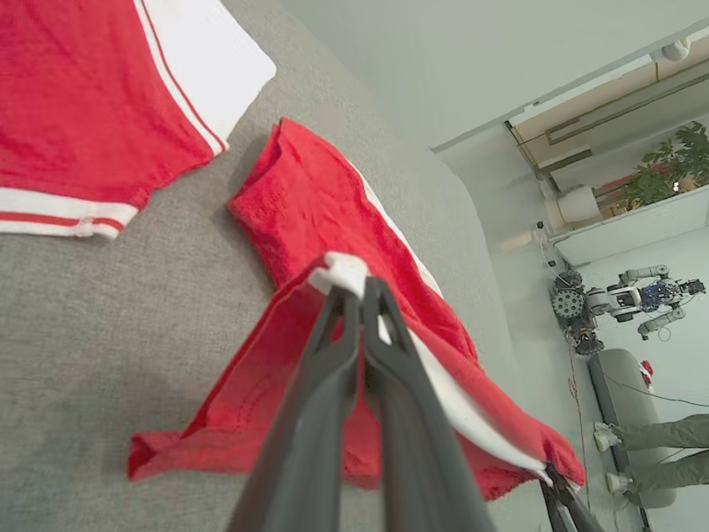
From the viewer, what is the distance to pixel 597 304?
276.9cm

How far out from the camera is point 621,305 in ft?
8.859

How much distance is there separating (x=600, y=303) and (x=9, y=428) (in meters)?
3.136

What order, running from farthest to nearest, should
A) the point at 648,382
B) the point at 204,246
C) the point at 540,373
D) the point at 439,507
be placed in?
the point at 648,382 > the point at 540,373 > the point at 204,246 > the point at 439,507

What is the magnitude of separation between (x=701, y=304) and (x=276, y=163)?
3.683m

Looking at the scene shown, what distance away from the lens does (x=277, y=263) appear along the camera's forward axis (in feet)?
0.781

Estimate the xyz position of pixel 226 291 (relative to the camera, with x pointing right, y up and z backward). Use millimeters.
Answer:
(-65, -13, -216)

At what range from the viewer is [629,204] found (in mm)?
3741

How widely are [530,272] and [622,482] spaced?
1.360 meters

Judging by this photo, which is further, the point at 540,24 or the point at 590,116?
the point at 590,116

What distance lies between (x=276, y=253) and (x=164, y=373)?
0.282 feet

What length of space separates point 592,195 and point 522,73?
3526 millimetres

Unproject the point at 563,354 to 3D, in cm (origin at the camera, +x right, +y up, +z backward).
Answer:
(136.9, -58.0, -279.6)

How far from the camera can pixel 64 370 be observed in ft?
0.493

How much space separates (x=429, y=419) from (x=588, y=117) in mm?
3970

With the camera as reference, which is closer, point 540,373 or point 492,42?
point 492,42

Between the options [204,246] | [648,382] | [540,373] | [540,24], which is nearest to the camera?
[204,246]

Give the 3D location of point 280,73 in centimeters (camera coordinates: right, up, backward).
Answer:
(-5.7, 14.7, -32.4)

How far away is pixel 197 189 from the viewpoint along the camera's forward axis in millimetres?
212

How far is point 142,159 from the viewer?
0.600 ft

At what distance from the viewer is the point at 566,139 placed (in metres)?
3.569

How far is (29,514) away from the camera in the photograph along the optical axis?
138mm

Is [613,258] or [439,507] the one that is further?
[613,258]
